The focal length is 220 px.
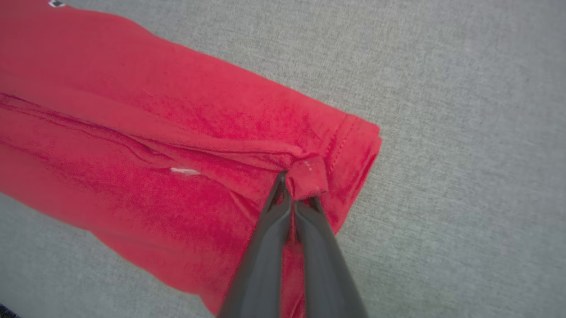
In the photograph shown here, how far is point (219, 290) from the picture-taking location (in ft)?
0.382

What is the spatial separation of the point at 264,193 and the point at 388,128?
0.251ft

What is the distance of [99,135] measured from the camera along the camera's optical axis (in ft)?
0.430

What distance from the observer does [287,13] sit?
0.452 feet

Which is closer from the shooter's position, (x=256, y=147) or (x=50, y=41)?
(x=256, y=147)

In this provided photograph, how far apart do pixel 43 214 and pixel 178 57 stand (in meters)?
0.138

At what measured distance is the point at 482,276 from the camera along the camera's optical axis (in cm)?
10.8

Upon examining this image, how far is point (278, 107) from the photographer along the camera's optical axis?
12.0cm

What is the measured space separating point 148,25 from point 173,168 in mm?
101

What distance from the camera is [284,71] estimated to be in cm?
13.1

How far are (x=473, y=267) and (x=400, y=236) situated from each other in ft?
0.130

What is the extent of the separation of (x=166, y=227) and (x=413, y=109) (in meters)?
0.153

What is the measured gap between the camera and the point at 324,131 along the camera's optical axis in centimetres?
11.2

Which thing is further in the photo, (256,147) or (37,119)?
(37,119)

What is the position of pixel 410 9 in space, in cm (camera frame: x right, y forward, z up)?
(8.0, 13.4, 9.4)

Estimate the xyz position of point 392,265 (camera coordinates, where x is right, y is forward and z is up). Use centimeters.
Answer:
(5.7, 11.3, -5.5)

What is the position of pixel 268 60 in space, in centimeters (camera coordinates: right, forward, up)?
(-0.9, 13.3, 5.9)

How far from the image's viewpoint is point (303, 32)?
0.441 feet

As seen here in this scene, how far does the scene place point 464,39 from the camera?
128 millimetres
